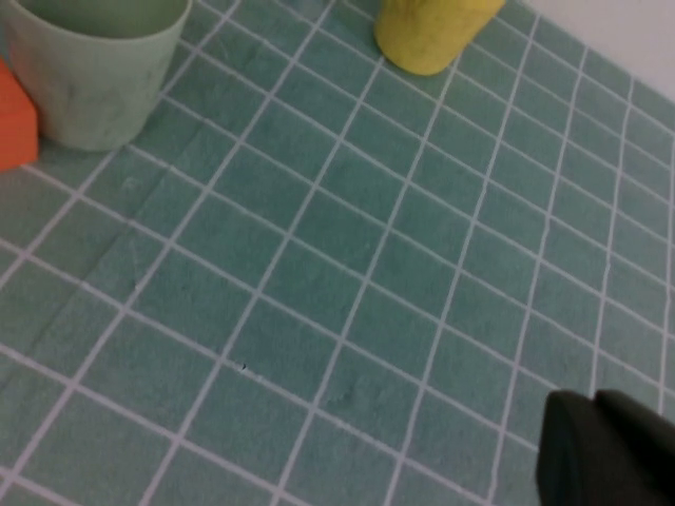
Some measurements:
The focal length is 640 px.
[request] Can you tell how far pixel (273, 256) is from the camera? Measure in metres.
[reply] Around 0.338 metres.
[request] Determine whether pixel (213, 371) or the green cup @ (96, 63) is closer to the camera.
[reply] The closer one is the green cup @ (96, 63).
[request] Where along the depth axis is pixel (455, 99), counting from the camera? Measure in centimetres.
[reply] About 46.2 centimetres from the camera.
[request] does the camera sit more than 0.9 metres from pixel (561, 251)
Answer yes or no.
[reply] No.
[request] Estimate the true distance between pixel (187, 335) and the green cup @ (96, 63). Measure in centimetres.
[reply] About 12.4 centimetres apart.
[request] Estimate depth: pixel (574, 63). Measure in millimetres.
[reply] It's about 547 millimetres away.
